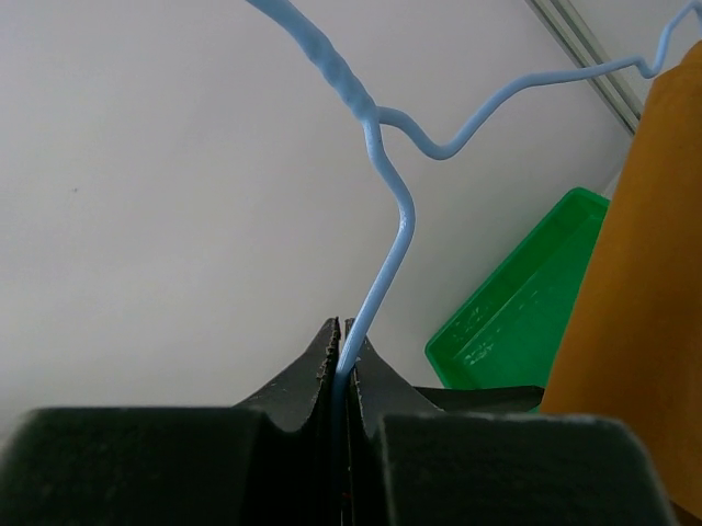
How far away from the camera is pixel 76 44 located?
18.43 inches

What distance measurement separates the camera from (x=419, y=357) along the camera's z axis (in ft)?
2.56

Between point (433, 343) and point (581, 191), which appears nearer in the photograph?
point (581, 191)

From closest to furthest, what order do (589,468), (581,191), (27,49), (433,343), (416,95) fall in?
(589,468), (27,49), (416,95), (581,191), (433,343)

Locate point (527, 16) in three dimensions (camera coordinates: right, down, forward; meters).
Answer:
(0.252, -0.358, 0.608)

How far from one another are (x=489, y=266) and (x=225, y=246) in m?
0.45

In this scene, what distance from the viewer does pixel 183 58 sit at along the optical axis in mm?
503

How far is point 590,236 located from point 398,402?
702 mm

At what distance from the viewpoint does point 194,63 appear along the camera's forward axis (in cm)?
50.8

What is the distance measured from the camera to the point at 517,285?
0.72 m

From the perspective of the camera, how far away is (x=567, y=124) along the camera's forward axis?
27.33 inches

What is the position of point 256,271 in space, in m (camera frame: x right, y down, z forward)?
(-0.139, 0.006, 0.630)

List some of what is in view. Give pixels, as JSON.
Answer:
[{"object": "trousers", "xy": [647, 307]}, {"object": "wire", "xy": [394, 255]}]

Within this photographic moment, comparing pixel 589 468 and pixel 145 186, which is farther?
pixel 145 186

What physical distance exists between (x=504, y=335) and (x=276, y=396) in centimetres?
68.8

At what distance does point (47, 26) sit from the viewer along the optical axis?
0.46m

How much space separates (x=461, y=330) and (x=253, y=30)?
0.55 meters

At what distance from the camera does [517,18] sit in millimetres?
605
